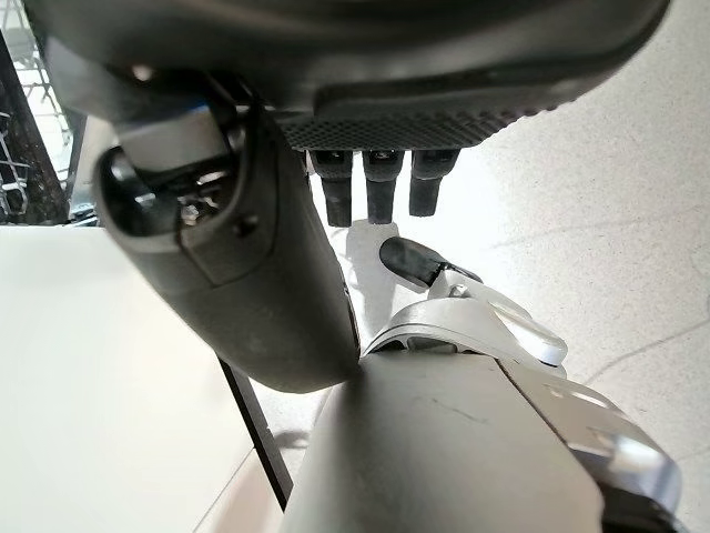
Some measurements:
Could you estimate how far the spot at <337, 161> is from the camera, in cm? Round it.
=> 13 cm, roughly.
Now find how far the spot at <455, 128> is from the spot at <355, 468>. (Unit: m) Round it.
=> 0.08 m or so.
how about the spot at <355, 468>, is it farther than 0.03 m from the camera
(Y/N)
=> Y.
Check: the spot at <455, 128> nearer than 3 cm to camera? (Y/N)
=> N.
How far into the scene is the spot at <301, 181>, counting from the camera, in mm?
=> Approximately 58 mm.
